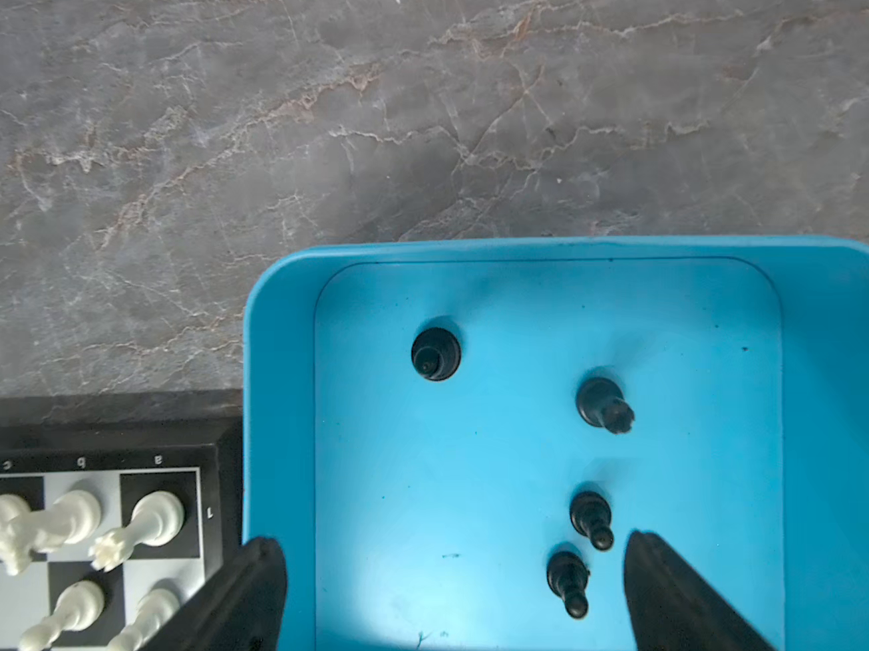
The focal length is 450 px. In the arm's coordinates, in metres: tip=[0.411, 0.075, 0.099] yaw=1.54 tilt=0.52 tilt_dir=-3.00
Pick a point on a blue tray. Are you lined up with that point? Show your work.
Blue tray: pixel (450, 458)
Where the gripper would land: (467, 445)
Gap right in the image ≈ -0.006 m
Gap up in the image ≈ -0.004 m
Image right, in the arm's axes = (cos(yaw), sin(yaw)) = (cos(1.54), sin(1.54)) = (0.031, 1.000)
Image up, in the arm's axes = (-sin(yaw), cos(yaw)) = (-1.000, 0.031)
Move = gap right × image right + gap up × image up = -0.006 × (0.031, 1.000) + (-0.004) × (-1.000, 0.031) = (0.004, -0.006) m
Goal = tip + move = (0.411, 0.075) + (0.004, -0.006) = (0.415, 0.069) m
Length of the move = √(0.004² + (-0.006)²) = 0.007 m
Lined up (within 0.02 m)? 0.007 < 0.02, so yes
